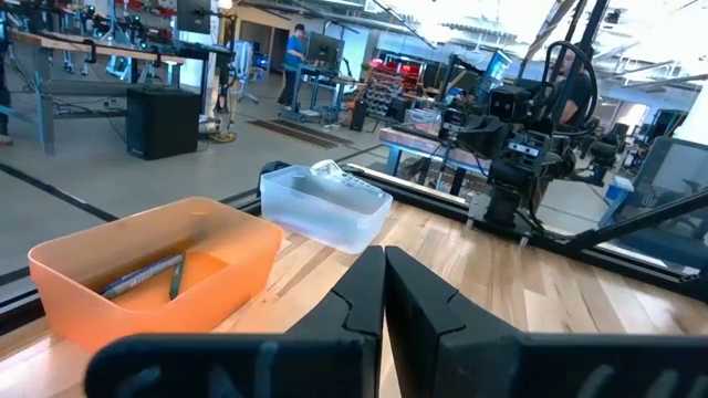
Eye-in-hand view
Input: What is the Euclidean distance between the surface at (430, 115) and the surface at (90, 205)? A rough figure will do.
Output: 2.2 meters
Input: At what distance from the camera does the surface at (679, 233) appear? A rough figure will do.
Output: 2.3 meters
Input: Depth estimate for the surface at (58, 139), please. A rough figure will do.
Output: 3.1 meters
Input: Is the surface at (430, 115) farther from the camera than the surface at (271, 76), or is it the other way around?
Output: the surface at (271, 76)
